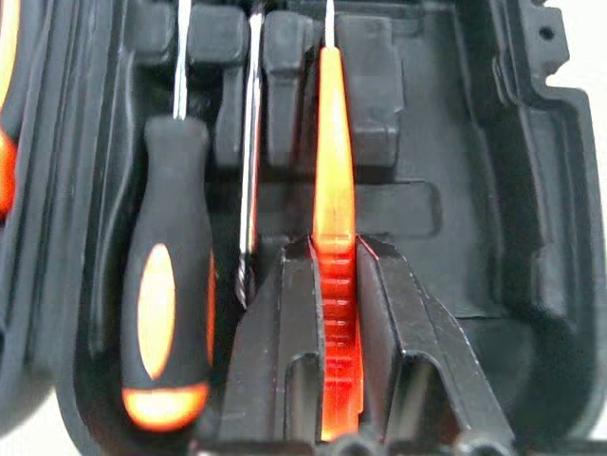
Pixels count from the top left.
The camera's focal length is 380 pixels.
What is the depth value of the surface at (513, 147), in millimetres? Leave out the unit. 114
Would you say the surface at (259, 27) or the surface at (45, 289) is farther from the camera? surface at (259, 27)
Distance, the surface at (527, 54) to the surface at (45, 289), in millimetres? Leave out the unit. 147
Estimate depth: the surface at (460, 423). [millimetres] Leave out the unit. 52
